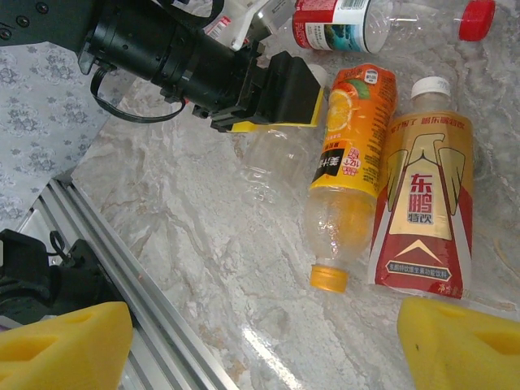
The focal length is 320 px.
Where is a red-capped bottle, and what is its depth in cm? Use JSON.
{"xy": [357, 20], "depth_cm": 31.4}
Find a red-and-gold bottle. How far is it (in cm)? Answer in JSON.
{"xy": [422, 211], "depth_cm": 21.6}
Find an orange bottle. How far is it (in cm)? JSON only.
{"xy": [353, 154], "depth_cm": 26.4}
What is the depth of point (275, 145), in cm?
38.2
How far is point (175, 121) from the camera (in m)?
0.50
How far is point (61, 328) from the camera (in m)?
0.07
